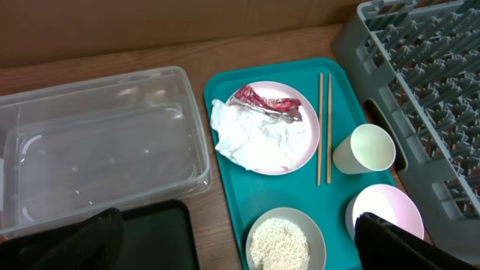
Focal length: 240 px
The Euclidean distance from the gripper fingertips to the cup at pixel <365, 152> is 38.3 centimetres.
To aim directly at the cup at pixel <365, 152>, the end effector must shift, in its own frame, down.
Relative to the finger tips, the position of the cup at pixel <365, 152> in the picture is higher.
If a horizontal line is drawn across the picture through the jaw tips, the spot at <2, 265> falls below it.
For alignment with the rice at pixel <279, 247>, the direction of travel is right.
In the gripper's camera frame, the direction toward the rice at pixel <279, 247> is down.
